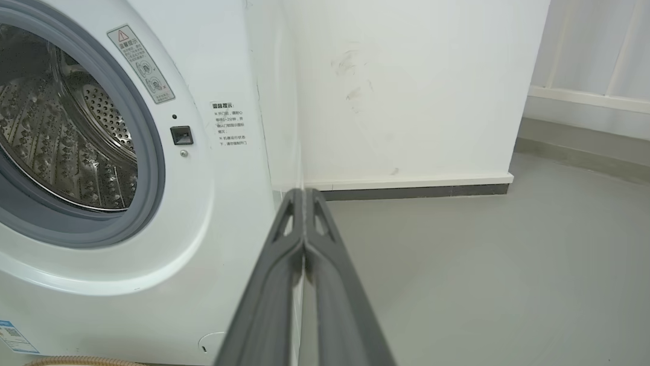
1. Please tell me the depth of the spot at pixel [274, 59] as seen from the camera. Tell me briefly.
Along the camera's viewing axis, the spot at pixel [274, 59] is 409 millimeters out.
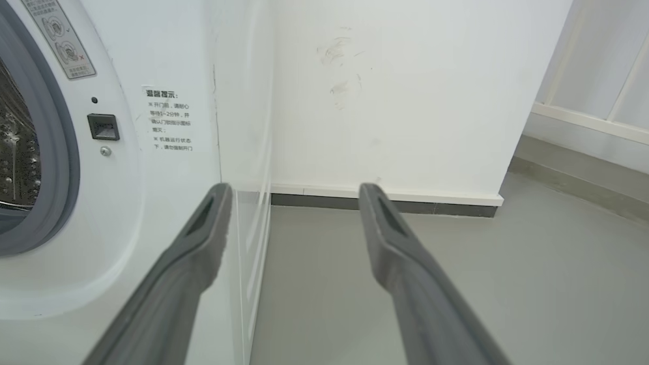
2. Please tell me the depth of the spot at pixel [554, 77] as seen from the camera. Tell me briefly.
Along the camera's viewing axis, the spot at pixel [554, 77] is 1347 millimeters out.
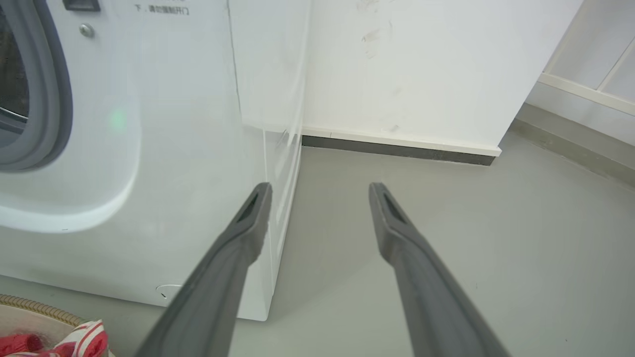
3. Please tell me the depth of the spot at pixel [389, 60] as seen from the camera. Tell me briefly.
Along the camera's viewing axis, the spot at pixel [389, 60] is 702 millimeters out.
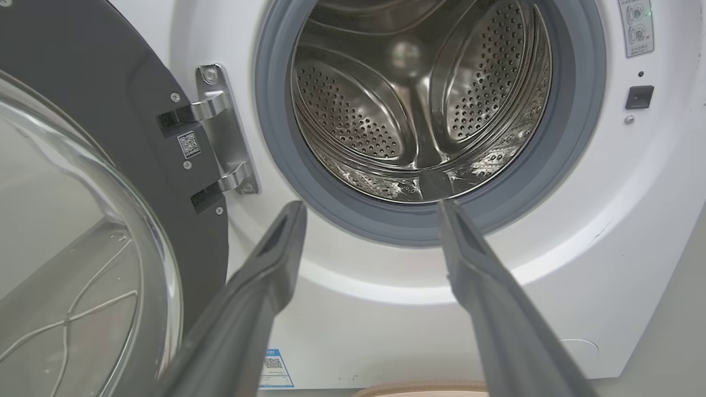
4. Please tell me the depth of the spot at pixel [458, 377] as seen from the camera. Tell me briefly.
Along the camera's viewing axis, the spot at pixel [458, 377] is 532 millimeters out.
